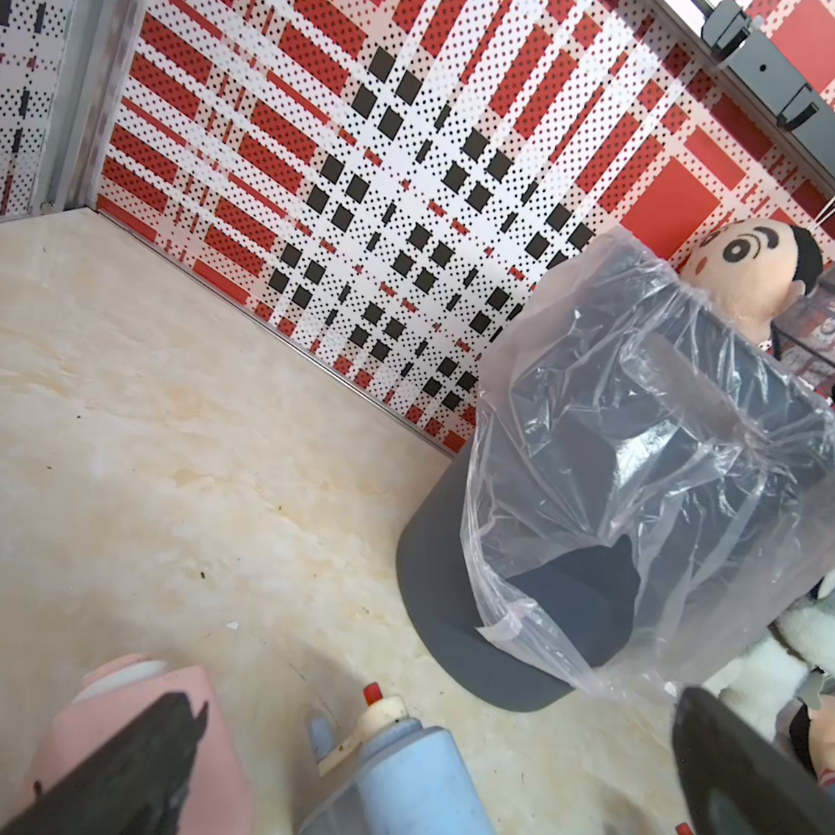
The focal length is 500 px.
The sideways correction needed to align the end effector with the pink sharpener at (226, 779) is 7.4 cm left.
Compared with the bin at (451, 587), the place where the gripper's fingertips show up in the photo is lower.
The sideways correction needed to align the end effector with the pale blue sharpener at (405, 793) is 1.1 cm left.
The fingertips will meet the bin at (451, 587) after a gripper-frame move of 1.4 cm right, 16.1 cm down and 20.7 cm forward.
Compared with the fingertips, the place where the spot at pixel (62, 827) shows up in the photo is lower.
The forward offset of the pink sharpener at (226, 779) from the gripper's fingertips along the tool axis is 4.5 cm.
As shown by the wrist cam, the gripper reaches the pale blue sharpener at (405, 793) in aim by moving down.
